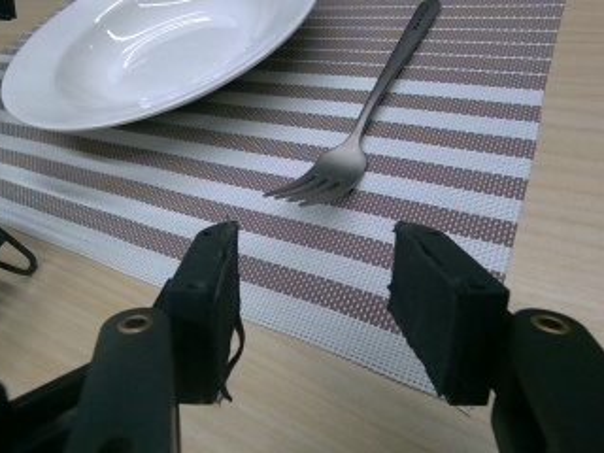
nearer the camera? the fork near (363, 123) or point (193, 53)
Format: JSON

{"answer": "fork near (363, 123)"}

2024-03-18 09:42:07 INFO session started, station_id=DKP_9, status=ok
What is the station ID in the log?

DKP_9

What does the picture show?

A black gripper reaches over a wooden table with a white dish and a metal fork on a striped placemat.

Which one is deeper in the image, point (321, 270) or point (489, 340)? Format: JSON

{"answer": "point (321, 270)"}

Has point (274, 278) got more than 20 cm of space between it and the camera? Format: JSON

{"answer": false}

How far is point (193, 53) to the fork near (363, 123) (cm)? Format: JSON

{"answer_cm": 14}

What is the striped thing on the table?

A placemat

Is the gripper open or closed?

Open

